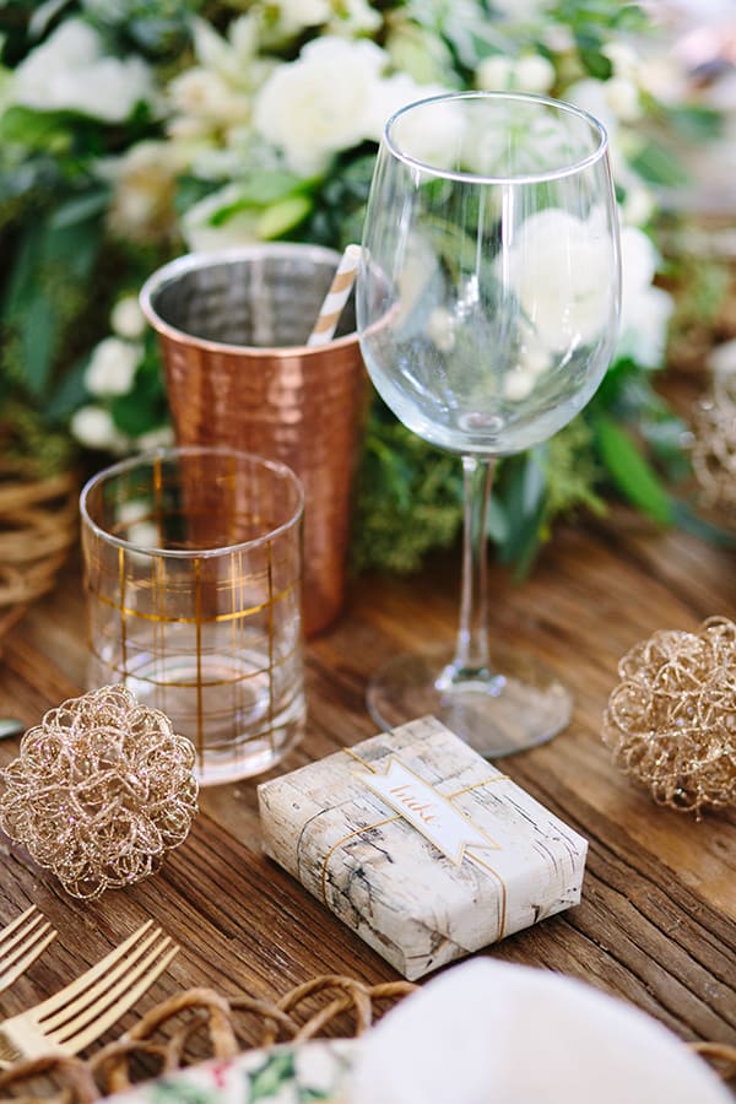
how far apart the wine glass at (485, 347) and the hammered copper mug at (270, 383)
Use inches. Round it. approx. 4 inches
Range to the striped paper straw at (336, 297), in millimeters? approx. 756 millimeters
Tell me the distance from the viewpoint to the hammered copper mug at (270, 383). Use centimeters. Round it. approx. 78 centimeters
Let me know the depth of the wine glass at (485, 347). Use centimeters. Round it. approx. 72 centimeters
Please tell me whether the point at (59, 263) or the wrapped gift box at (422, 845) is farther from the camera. the point at (59, 263)
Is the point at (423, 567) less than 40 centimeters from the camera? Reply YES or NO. NO
